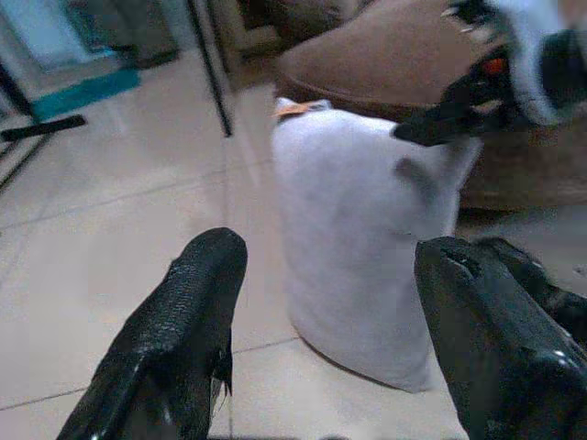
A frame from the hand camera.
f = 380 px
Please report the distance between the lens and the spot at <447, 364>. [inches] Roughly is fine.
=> 3 in from the camera.
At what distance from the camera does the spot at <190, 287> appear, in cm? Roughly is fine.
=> Somewhere near 7 cm.
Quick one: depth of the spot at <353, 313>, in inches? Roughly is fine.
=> It's about 21 in away.
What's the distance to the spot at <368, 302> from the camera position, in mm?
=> Approximately 505 mm.
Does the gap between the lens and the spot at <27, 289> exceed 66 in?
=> no
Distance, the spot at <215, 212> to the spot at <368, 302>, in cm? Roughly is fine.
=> About 55 cm.
